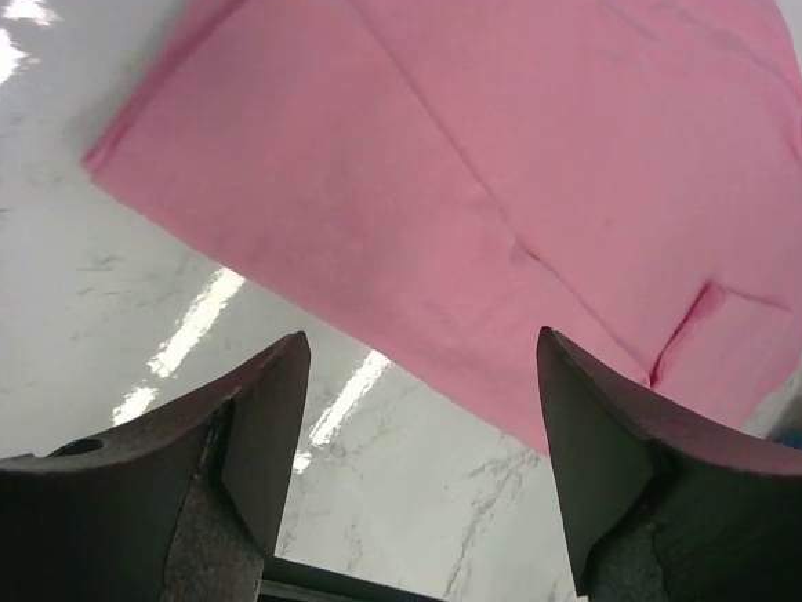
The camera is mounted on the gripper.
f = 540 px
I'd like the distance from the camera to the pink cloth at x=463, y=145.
Its depth is about 28.4cm.
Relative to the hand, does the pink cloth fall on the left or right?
Pretty sure it's right.
